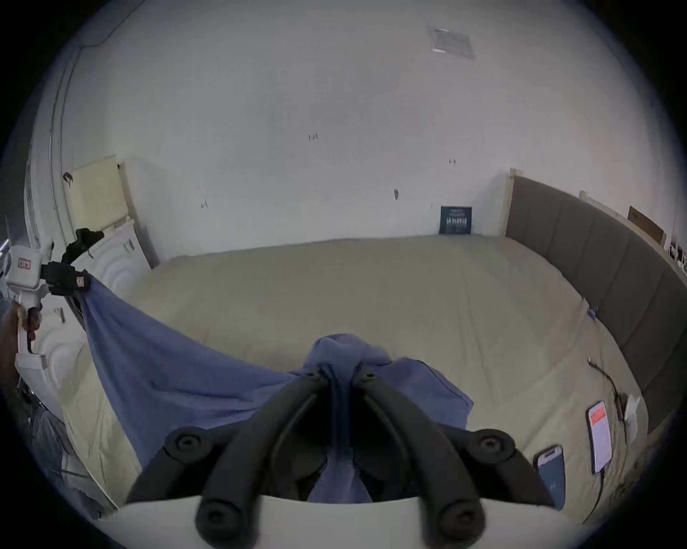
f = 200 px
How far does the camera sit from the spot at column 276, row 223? From the lens, the spot at column 276, row 223 is about 93.5cm away.
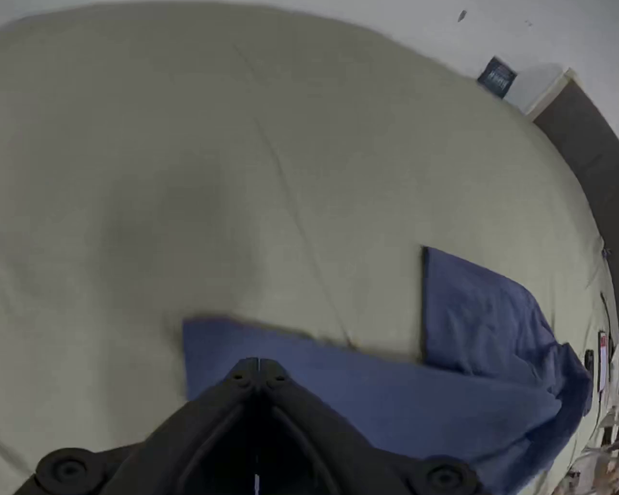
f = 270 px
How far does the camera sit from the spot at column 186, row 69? From the lens, the spot at column 186, row 69 is about 29.1cm away.
